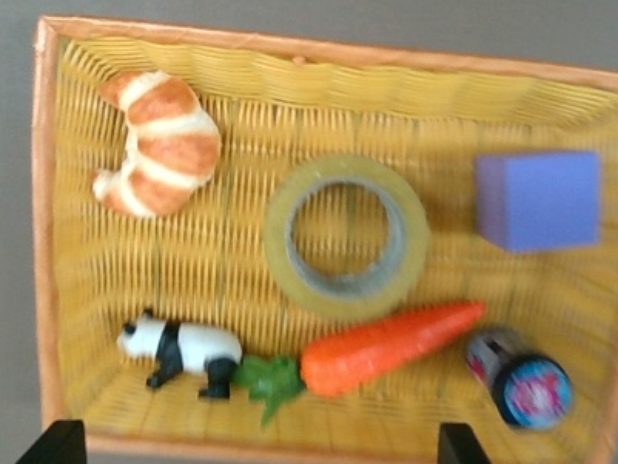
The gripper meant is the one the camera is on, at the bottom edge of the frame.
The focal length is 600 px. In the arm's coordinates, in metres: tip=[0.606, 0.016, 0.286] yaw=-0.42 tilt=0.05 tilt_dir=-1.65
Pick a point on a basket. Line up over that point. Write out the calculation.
Basket: at (292, 100)
Spot straight below the gripper: (278, 276)
Error right in the image: about 0.011 m
Error up in the image: about 0.119 m
Image right, in the arm's axes = (cos(yaw), sin(yaw)) = (cos(-0.42), sin(-0.42)) = (0.913, -0.408)
Image up, in the arm's axes = (-sin(yaw), cos(yaw)) = (0.408, 0.913)
Move = error right * image right + error up * image up = 0.011 * (0.913, -0.408) + 0.119 * (0.408, 0.913) = (0.059, 0.104) m
Target = tip + move = (0.606, 0.016) + (0.059, 0.104) = (0.665, 0.120) m
Distance to move = sqrt(0.059^2 + 0.104^2) = 0.120 m
Lined up already (within 0.02 m)? 0.120 >= 0.02, so no
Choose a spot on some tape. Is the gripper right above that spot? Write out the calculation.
Tape: at (367, 295)
Spot straight below the gripper: (278, 276)
Error right in the image: about 0.060 m
Error up in the image: about -0.015 m
Image right, in the arm's axes = (cos(yaw), sin(yaw)) = (cos(-0.42), sin(-0.42)) = (0.913, -0.408)
Image up, in the arm's axes = (-sin(yaw), cos(yaw)) = (0.408, 0.913)
Move = error right * image right + error up * image up = 0.060 * (0.913, -0.408) + (-0.015) * (0.408, 0.913) = (0.049, -0.038) m
Target = tip + move = (0.606, 0.016) + (0.049, -0.038) = (0.655, -0.022) m
Distance to move = sqrt(0.049^2 + (-0.038)^2) = 0.062 m
Lined up (within 0.02 m)? 0.062 >= 0.02, so no
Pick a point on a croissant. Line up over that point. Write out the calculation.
Croissant: at (173, 139)
Spot straight below the gripper: (278, 276)
Error right in the image: about -0.066 m
Error up in the image: about 0.092 m
Image right, in the arm's axes = (cos(yaw), sin(yaw)) = (cos(-0.42), sin(-0.42)) = (0.913, -0.408)
Image up, in the arm's axes = (-sin(yaw), cos(yaw)) = (0.408, 0.913)
Move = error right * image right + error up * image up = -0.066 * (0.913, -0.408) + 0.092 * (0.408, 0.913) = (-0.023, 0.111) m
Target = tip + move = (0.606, 0.016) + (-0.023, 0.111) = (0.583, 0.127) m
Distance to move = sqrt((-0.023)^2 + 0.111^2) = 0.113 m
Lined up already (within 0.02 m)? 0.113 >= 0.02, so no
